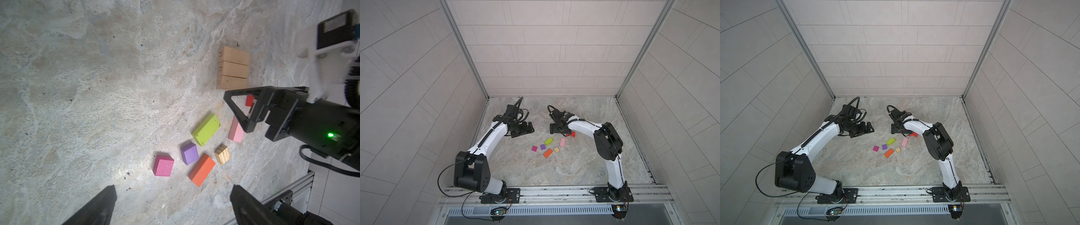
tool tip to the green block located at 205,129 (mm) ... 172
